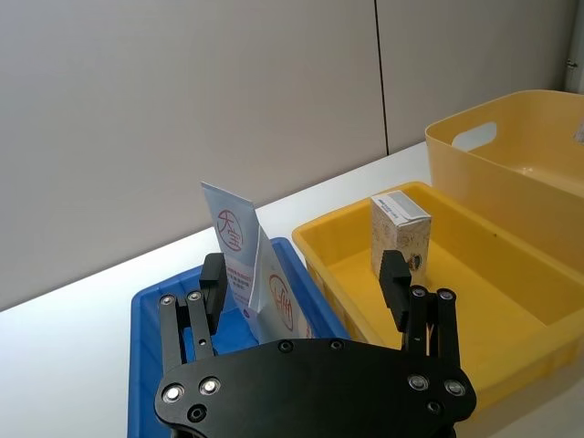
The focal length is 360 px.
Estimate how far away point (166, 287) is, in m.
0.379
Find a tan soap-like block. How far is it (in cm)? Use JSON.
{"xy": [400, 225], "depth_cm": 32.2}
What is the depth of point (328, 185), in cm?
61.9
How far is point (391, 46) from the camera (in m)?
0.578
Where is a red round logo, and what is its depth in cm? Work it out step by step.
Position in the image: (228, 225)
Edges: (220, 212), (240, 250)
Apparent size = √((240 - 220)² + (250 - 212)²) = 43 px
Physical size ≈ 3.5 cm
Distance = focal length · physical size / apparent size = 360 · 3.5 / 43 = 29.3 cm
